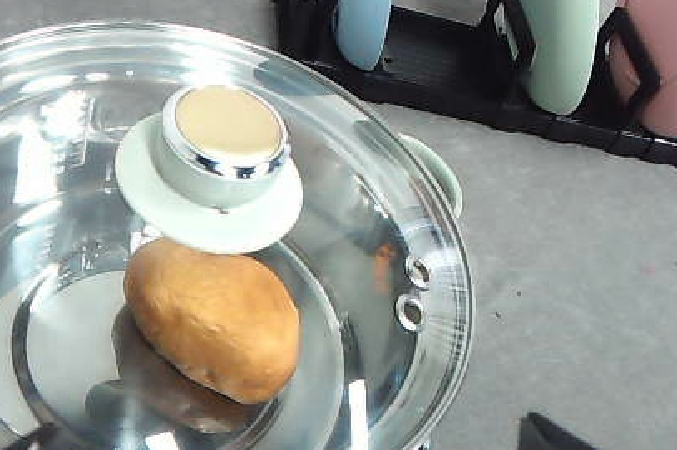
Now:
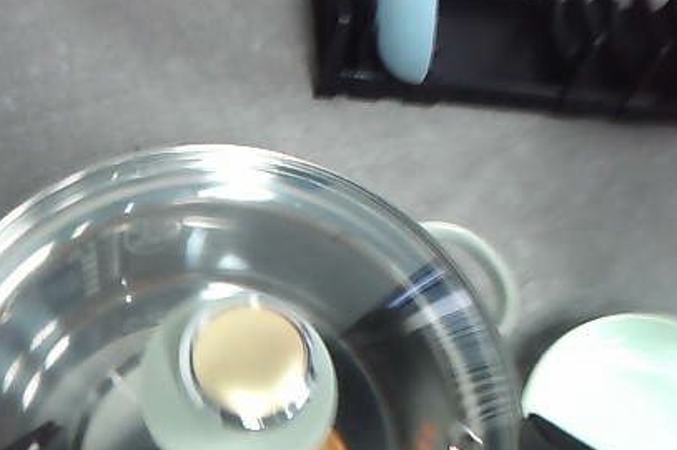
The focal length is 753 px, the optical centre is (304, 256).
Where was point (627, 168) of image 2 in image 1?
[556, 176]
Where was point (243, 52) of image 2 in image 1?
hidden
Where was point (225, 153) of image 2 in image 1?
[202, 35]
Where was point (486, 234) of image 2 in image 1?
hidden
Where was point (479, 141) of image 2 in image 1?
[424, 137]
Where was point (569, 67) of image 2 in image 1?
[506, 82]
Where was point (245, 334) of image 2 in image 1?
[224, 113]
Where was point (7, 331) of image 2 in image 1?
out of view
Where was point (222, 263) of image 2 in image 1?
hidden
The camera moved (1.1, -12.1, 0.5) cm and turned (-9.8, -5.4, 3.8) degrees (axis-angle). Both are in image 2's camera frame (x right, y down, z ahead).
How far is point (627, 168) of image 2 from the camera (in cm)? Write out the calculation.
In image 1: (556, 176)
Lens distortion: small
Without the rotation = (556, 176) rotated by (9.8, 5.4, -3.8) degrees = (638, 16)
Shift in y = 16 - 168 = -152 px
Pixels from centre = 16 - 256 = -240 px
Depth = (focal length · move down - pixels from centre · move ahead) / shift = (753 · (-12.1) - (-240) · 0.5) / (-152) = (-9111.3 - (-120)) / (-152) = -8991.3 / (-152) = 59.2 cm
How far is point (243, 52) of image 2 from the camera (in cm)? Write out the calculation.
In image 1: hidden, so can't triangulate
Estimated depth ≈ 57.5 cm
